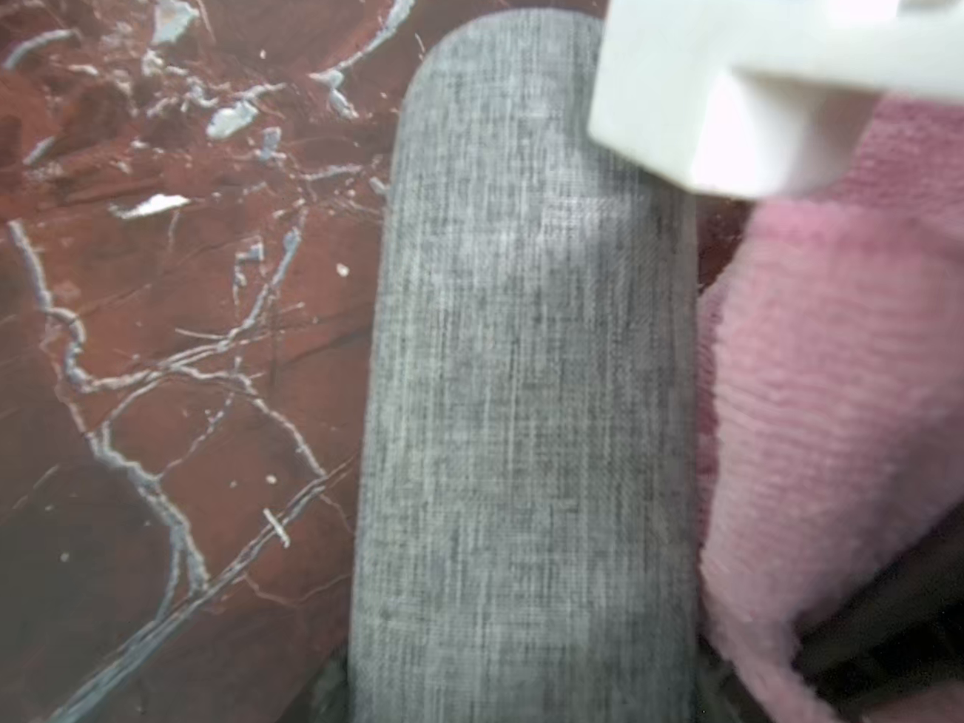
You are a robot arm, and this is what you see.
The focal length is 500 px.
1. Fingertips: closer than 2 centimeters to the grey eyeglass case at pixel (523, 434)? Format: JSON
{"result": false}
